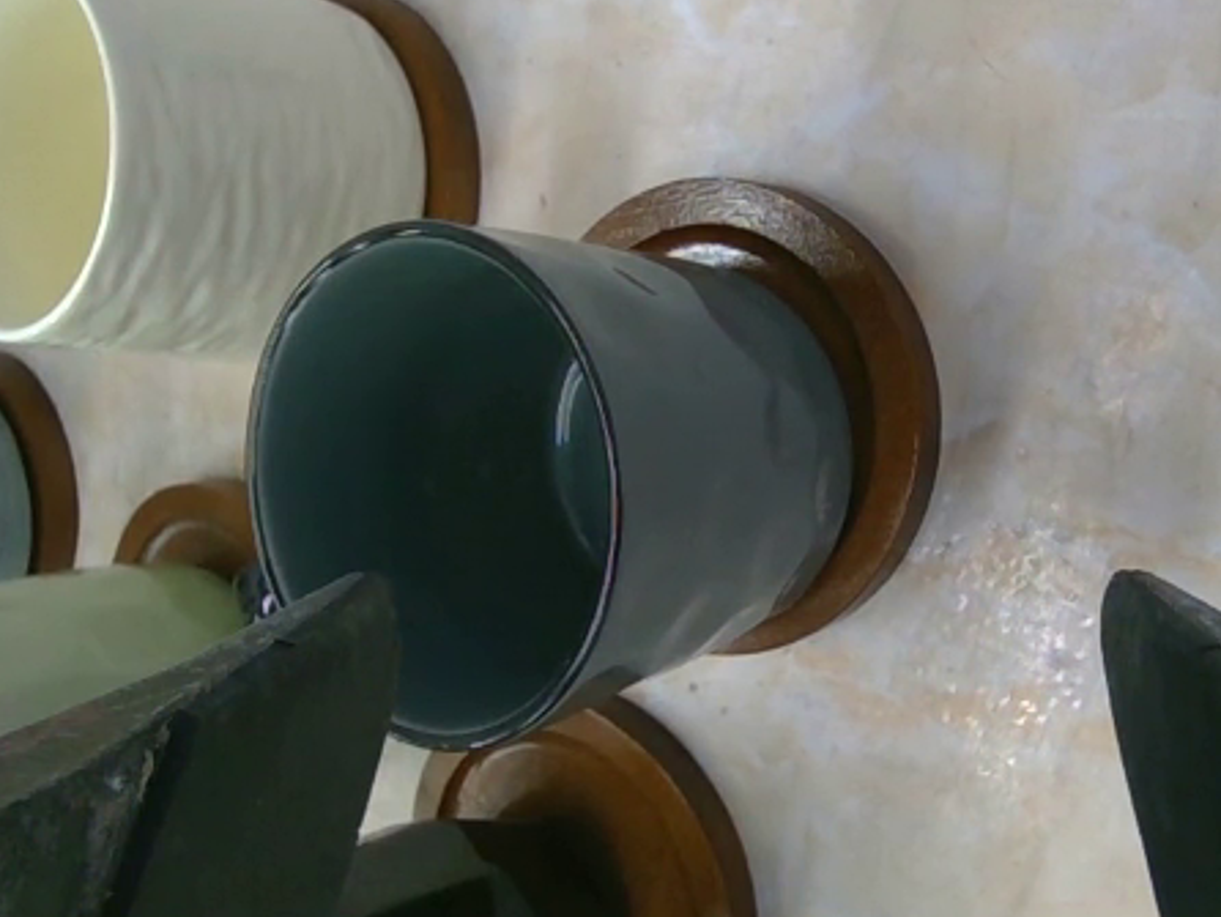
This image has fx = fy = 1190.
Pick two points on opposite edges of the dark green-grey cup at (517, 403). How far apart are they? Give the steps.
Physical span ≈ 8.2 cm
Edges: (435, 224), (643, 676)
Span in pixels = √((643 - 435)² + (676 - 224)²) = 498 px
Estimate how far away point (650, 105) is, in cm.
28.8
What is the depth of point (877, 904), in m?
0.273
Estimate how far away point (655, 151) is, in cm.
28.8
